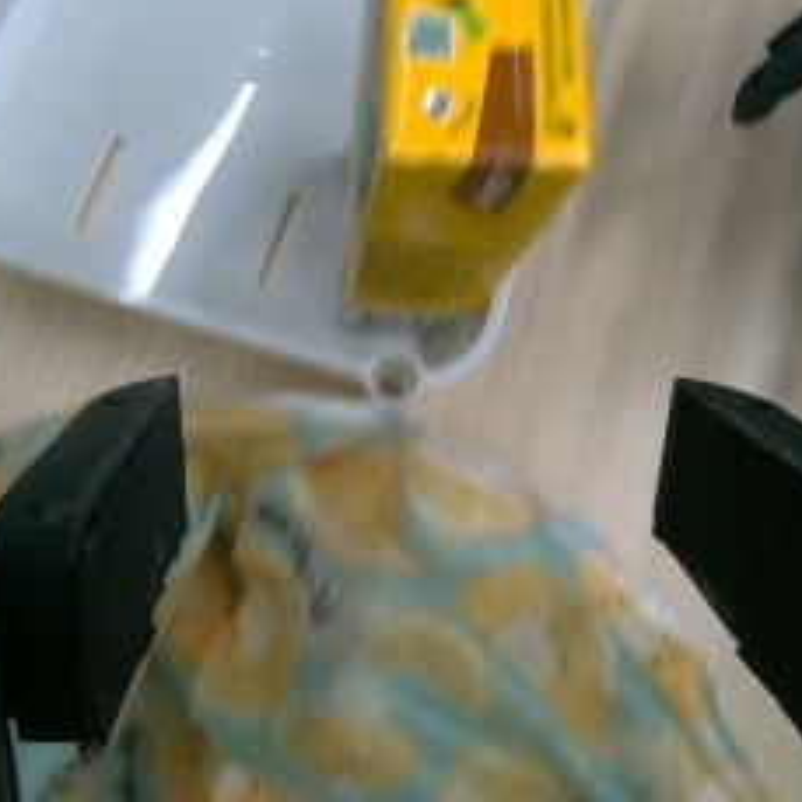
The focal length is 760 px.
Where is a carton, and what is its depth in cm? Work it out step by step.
Pixel: (474, 120)
Edges: (372, 140), (590, 140)
Size in the image = 590 - 372 = 218 px
Real size: about 4.1 cm
Distance from the camera = focal length * real size / size in the image = 760 * 4.1 / 218 = 14.3 cm
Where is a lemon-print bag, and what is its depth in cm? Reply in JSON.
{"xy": [386, 660], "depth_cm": 17.2}
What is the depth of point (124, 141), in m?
0.26
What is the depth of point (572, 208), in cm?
26.2
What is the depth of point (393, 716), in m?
0.17
